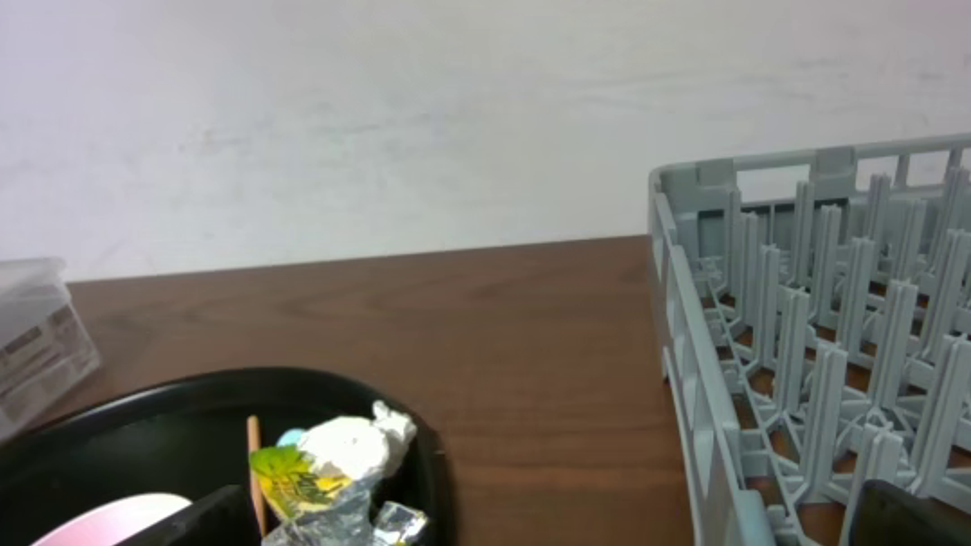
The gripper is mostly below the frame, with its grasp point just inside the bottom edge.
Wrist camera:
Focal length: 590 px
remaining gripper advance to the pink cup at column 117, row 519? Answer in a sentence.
I'd say 9.9 centimeters.
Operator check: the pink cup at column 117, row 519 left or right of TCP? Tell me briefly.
Left!
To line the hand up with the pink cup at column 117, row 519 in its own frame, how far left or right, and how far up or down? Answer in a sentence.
Move 17.0 centimeters to the left and 9.3 centimeters down.
